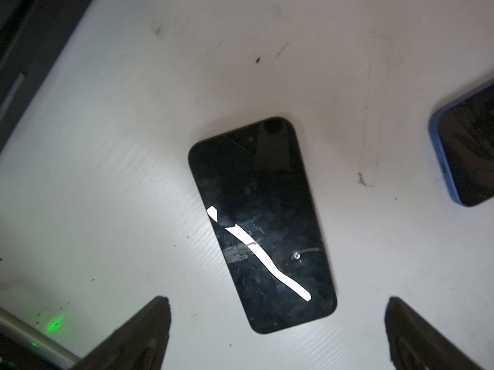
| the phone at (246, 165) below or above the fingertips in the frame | above |
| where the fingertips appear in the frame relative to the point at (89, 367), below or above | above |
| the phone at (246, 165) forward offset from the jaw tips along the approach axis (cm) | 7.1 |
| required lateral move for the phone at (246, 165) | left |
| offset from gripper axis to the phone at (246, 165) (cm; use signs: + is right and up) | (-2.0, 3.5) |
